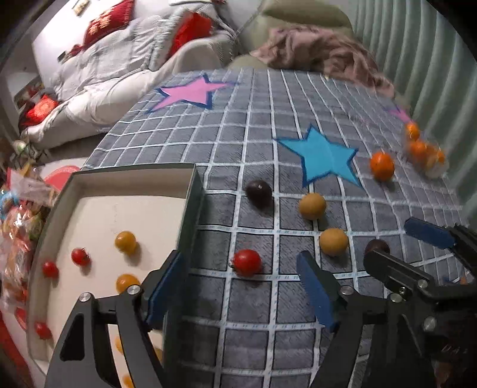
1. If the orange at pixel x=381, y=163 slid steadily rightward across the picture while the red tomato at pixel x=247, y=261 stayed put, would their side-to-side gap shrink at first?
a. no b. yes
a
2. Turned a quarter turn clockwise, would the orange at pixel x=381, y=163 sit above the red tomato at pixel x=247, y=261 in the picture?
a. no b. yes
a
